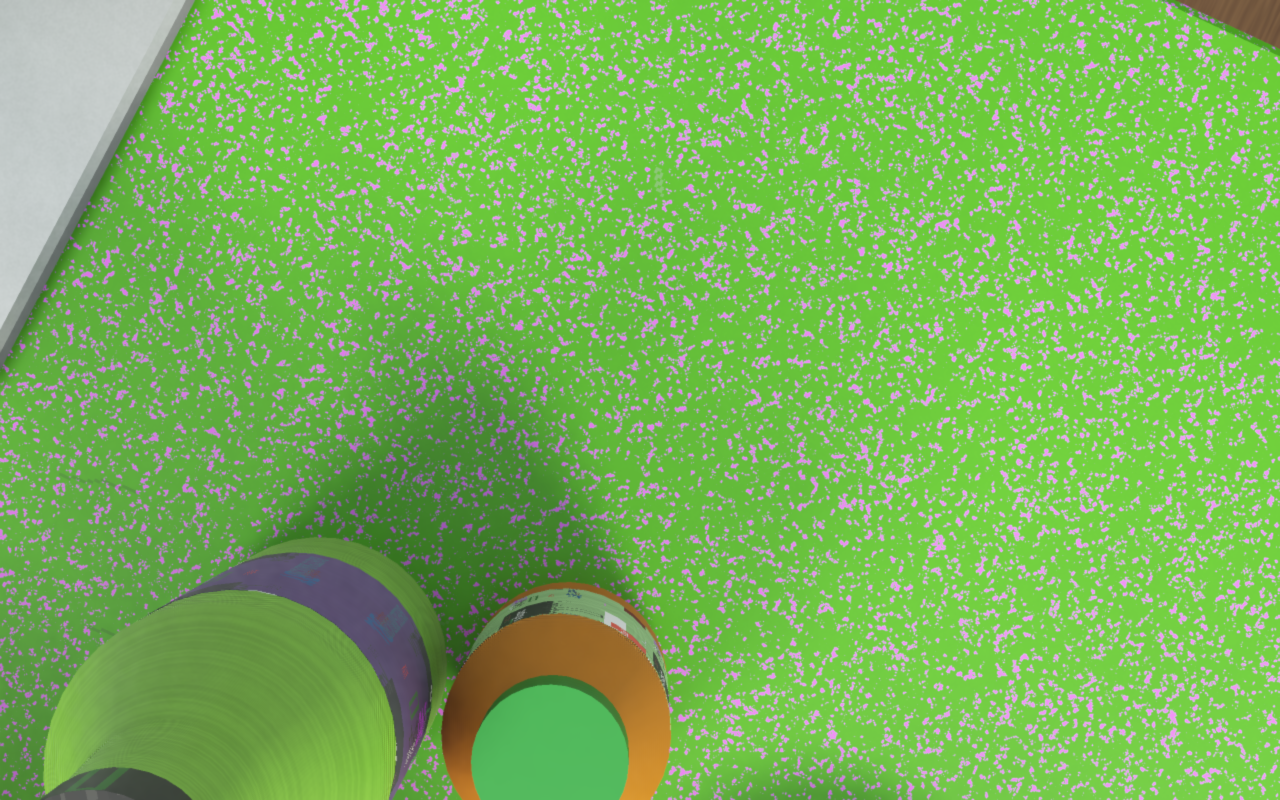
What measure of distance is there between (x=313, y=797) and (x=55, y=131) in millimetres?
210

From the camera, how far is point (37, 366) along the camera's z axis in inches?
21.76

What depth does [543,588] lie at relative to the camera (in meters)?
0.546

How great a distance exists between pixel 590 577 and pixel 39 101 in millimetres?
168

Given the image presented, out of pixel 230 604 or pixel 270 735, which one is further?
pixel 230 604

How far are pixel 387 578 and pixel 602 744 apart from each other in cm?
9.5

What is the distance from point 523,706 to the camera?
44.8 centimetres

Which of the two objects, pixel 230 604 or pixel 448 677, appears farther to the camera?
pixel 448 677

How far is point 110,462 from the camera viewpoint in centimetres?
55.3

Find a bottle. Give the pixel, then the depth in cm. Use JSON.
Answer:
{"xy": [560, 702], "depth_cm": 44.8}

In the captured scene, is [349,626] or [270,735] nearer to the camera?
[270,735]

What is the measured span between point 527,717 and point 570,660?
0.023 meters

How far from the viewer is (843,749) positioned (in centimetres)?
55.5

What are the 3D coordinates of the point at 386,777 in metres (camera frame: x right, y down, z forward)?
(-0.046, 0.068, 0.424)

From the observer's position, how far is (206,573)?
0.554 m

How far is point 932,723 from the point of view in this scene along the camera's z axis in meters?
0.555

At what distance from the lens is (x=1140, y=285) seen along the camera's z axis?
1.811 feet

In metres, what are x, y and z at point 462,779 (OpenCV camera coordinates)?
(-0.036, 0.076, 0.475)
